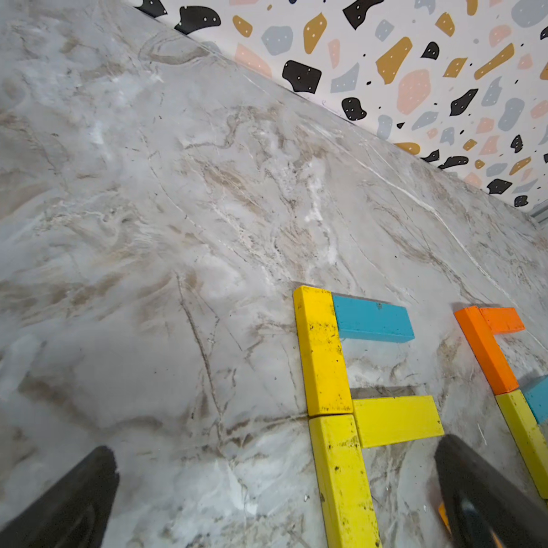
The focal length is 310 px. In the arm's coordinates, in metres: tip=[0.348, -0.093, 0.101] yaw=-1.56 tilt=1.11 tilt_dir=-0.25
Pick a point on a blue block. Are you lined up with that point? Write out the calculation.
Blue block: at (368, 320)
Where the gripper would land if lowered vertically: (185, 475)
Gap right in the image ≈ 0.137 m
Gap up in the image ≈ 0.109 m
Image right, in the arm's axes = (cos(yaw), sin(yaw)) = (cos(-1.56), sin(-1.56)) = (0.011, -1.000)
Image up, in the arm's axes = (-sin(yaw), cos(yaw)) = (1.000, 0.011)
Move = gap right * image right + gap up * image up = 0.137 * (0.011, -1.000) + 0.109 * (1.000, 0.011) = (0.111, -0.136) m
Target = tip + move = (0.348, -0.093) + (0.111, -0.136) = (0.459, -0.229) m
Length of the move = sqrt(0.111^2 + (-0.136)^2) = 0.176 m
Lined up (within 0.02 m)? 0.176 >= 0.02, so no
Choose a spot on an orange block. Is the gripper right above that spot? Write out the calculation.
Orange block: at (472, 322)
Where the gripper would land if lowered vertically: (185, 475)
Gap right in the image ≈ 0.296 m
Gap up in the image ≈ 0.142 m
Image right, in the arm's axes = (cos(yaw), sin(yaw)) = (cos(-1.56), sin(-1.56)) = (0.011, -1.000)
Image up, in the arm's axes = (-sin(yaw), cos(yaw)) = (1.000, 0.011)
Move = gap right * image right + gap up * image up = 0.296 * (0.011, -1.000) + 0.142 * (1.000, 0.011) = (0.145, -0.294) m
Target = tip + move = (0.348, -0.093) + (0.145, -0.294) = (0.493, -0.387) m
Length of the move = sqrt(0.145^2 + (-0.294)^2) = 0.328 m
Lined up (within 0.02 m)? 0.328 >= 0.02, so no
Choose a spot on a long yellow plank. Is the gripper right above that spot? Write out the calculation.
Long yellow plank: at (344, 487)
Where the gripper would land if lowered vertically: (185, 475)
Gap right in the image ≈ 0.094 m
Gap up in the image ≈ -0.005 m
Image right, in the arm's axes = (cos(yaw), sin(yaw)) = (cos(-1.56), sin(-1.56)) = (0.011, -1.000)
Image up, in the arm's axes = (-sin(yaw), cos(yaw)) = (1.000, 0.011)
Move = gap right * image right + gap up * image up = 0.094 * (0.011, -1.000) + (-0.005) * (1.000, 0.011) = (-0.004, -0.094) m
Target = tip + move = (0.348, -0.093) + (-0.004, -0.094) = (0.344, -0.187) m
Length of the move = sqrt((-0.004)^2 + (-0.094)^2) = 0.094 m
Lined up (within 0.02 m)? 0.094 >= 0.02, so no
